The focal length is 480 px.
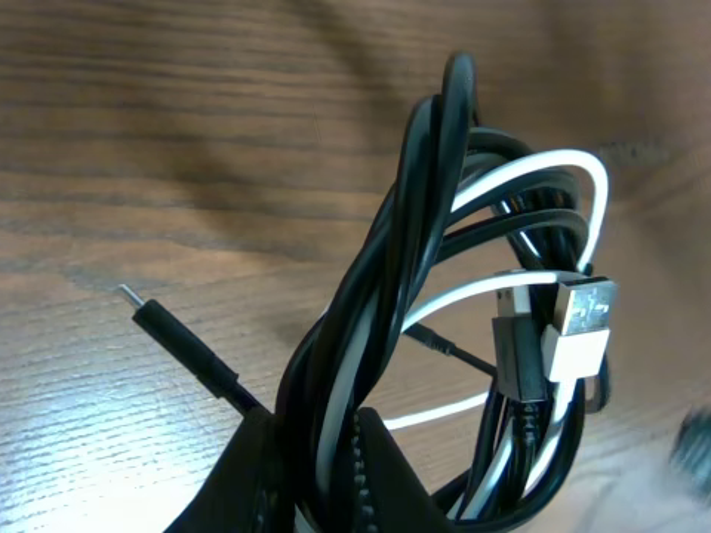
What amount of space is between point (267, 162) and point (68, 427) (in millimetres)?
138

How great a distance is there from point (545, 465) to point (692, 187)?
34.8cm

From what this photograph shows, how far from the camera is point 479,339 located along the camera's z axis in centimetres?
28.4

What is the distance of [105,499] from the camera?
0.621 feet

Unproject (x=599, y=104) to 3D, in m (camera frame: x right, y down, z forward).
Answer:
(0.157, -0.105, 0.324)

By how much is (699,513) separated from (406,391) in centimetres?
31.1

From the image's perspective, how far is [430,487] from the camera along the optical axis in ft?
0.89

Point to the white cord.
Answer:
(600, 203)

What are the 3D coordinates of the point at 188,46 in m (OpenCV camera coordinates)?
(-0.070, -0.093, 0.197)

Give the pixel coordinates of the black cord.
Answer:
(416, 222)

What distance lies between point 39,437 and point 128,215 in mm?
93

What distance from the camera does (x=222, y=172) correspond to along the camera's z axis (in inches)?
8.13

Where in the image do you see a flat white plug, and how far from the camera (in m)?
(579, 326), 0.113 m

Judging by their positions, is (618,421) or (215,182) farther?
(618,421)

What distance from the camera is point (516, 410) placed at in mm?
121

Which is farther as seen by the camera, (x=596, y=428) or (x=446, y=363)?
(x=596, y=428)

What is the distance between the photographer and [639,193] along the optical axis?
34.9cm

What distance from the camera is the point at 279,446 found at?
0.282 feet

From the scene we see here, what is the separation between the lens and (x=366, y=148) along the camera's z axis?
0.791 feet

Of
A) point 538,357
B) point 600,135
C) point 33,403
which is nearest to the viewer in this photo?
point 538,357
